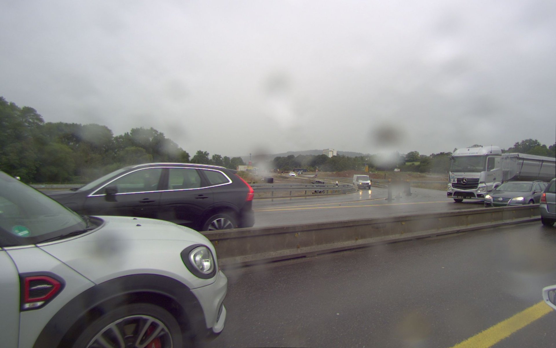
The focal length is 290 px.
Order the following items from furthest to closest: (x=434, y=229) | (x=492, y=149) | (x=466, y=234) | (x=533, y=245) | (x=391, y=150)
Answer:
1. (x=391, y=150)
2. (x=492, y=149)
3. (x=533, y=245)
4. (x=466, y=234)
5. (x=434, y=229)

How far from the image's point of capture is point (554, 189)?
8647 millimetres

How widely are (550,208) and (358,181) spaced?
36276 millimetres

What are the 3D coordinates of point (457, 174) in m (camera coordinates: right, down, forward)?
(11.71, -0.09, 18.83)

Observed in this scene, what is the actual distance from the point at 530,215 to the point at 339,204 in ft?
24.5

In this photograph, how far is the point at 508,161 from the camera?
19.8 metres

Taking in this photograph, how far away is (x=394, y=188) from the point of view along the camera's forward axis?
23.1 m

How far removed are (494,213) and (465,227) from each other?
2191 millimetres

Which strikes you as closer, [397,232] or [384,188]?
[397,232]

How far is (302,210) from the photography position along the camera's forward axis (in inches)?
477

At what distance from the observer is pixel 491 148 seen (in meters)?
18.0

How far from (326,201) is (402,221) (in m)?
9.35

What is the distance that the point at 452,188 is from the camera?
63.0 ft

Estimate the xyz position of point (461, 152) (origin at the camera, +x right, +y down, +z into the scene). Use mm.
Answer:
(11947, -1519, 18826)

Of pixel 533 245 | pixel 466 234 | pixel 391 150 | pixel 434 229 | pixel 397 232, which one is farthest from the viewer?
pixel 391 150

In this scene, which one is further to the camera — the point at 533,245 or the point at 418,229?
the point at 533,245

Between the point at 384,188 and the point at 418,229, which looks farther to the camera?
the point at 384,188

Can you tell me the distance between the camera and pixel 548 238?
878 cm

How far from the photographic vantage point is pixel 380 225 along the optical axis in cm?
641

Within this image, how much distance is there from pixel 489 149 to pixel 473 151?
87 centimetres

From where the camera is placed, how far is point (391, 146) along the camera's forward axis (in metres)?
23.0

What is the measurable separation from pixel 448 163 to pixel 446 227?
13.4 metres

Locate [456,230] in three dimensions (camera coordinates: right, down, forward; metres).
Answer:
(4.79, 1.43, 7.76)
